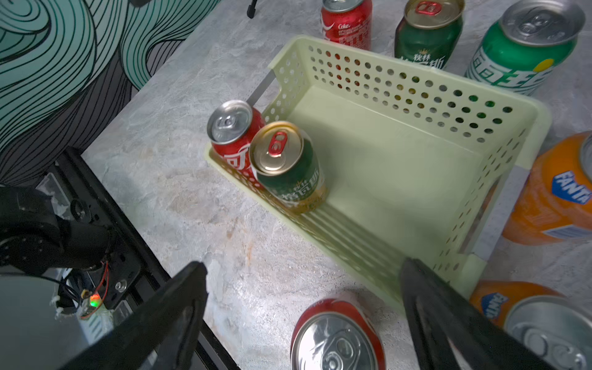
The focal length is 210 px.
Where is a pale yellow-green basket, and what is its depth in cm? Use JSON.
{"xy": [420, 136], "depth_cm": 29.0}
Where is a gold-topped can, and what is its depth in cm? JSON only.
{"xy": [282, 157], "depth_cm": 19.7}
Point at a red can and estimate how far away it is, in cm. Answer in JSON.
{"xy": [346, 16], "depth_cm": 26.3}
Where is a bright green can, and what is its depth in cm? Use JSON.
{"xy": [529, 41], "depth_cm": 18.1}
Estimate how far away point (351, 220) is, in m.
0.27
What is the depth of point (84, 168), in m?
0.46
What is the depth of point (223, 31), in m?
0.57
